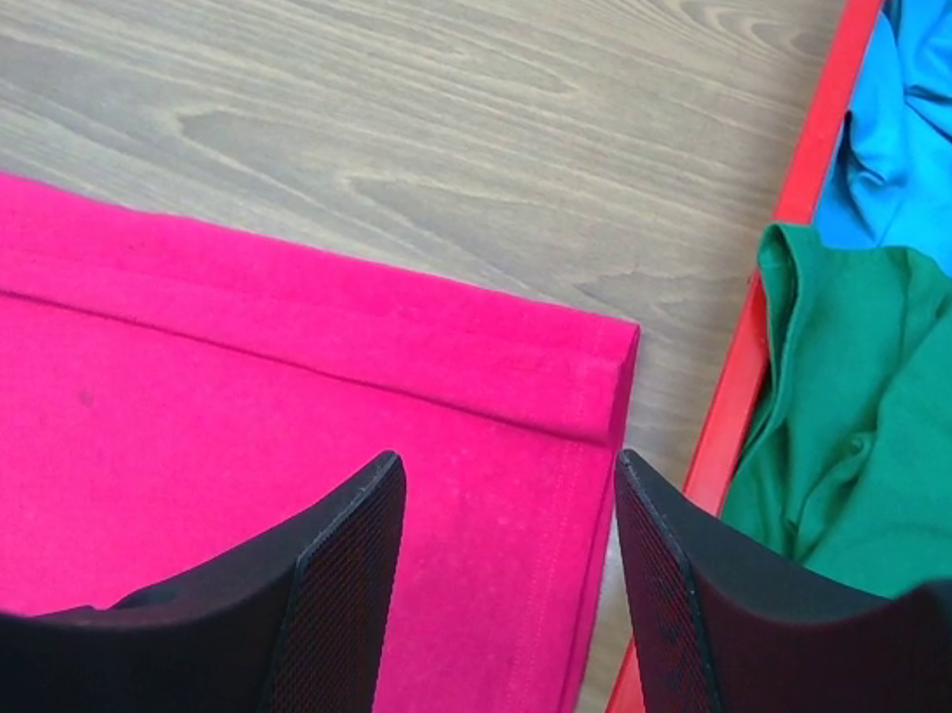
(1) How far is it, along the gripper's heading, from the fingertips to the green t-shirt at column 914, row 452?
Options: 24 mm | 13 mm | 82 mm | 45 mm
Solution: 45 mm
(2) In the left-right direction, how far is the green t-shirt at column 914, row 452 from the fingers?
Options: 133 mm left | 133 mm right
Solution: 133 mm right
